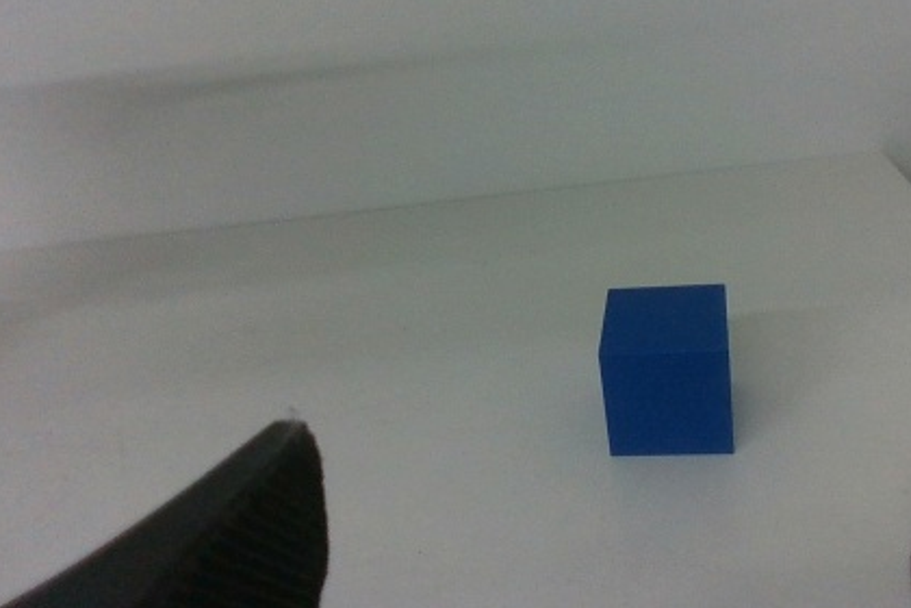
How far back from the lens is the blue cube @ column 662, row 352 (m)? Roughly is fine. 0.37 m
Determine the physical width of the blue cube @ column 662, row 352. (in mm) 47 mm
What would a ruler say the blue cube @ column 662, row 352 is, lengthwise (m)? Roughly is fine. 0.07 m
